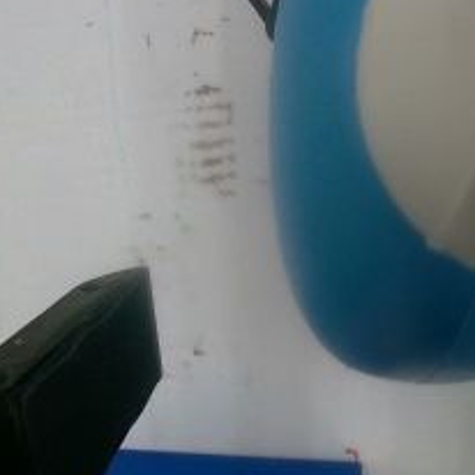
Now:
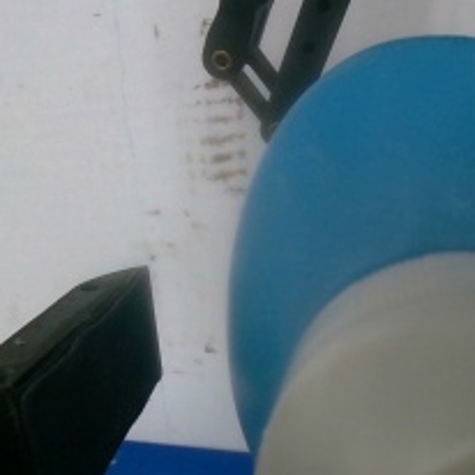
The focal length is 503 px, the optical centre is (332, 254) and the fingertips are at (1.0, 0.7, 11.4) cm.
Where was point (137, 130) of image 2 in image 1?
[127, 135]
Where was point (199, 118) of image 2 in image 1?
[189, 124]
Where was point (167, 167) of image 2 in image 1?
[157, 171]
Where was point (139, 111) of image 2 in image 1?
[130, 117]
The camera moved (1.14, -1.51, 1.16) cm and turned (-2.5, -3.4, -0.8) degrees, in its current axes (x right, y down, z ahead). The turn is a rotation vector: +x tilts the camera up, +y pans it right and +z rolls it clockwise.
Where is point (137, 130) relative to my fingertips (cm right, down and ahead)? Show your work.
In image 1: (127, 135)
Lens distortion: small
With the camera's turn undone = (127, 135) rotated by (2.5, 3.4, 0.8) degrees = (161, 112)
Parallax in x = 161 - 137 = 24 px
Pixels from centre = 161 - 332 = -171 px
Depth = (focal length * move right - pixels from centre * move ahead) / parallax = (503 * 1.14 - (-171) * 1.16) / 24 = (573.42 - (-198.36)) / 24 = 771.78 / 24 = 32.2 cm
Right of the camera ~ -12.6 cm
Down from the camera ~ -8.0 cm
From the fingertips = (right, down, depth) - fingertips = (-12.6, -8.0, 32.2) - (1.0, 0.7, 11.4) = (-13.6, -8.7, 20.8) cm
If I closed now, would that point be between the fingertips? no
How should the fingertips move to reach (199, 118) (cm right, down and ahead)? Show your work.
In image 1: (189, 124)
Lens distortion: small
With the camera's turn undone = (189, 124) rotated by (2.5, 3.4, 0.8) degrees = (221, 101)
Parallax in x = 221 - 199 = 22 px
Pixels from centre = 221 - 332 = -111 px
Depth = (focal length * move right - pixels from centre * move ahead) / parallax = (503 * 1.14 - (-111) * 1.16) / 22 = (573.42 - (-128.76)) / 22 = 702.18 / 22 = 31.9 cm
Right of the camera = (x - centre x) * depth / focal length = (199 - 332) * 31.9 / 503 = -8.4 cm
Down from the camera = (y - centre y) * depth / focal length = (118 - 254) * 31.9 / 503 = -8.6 cm
From the fingertips = (right, down, depth) - fingertips = (-8.4, -8.6, 31.9) - (1.0, 0.7, 11.4) = (-9.4, -9.3, 20.5) cm
If I closed now, would that point be between the fingertips? no
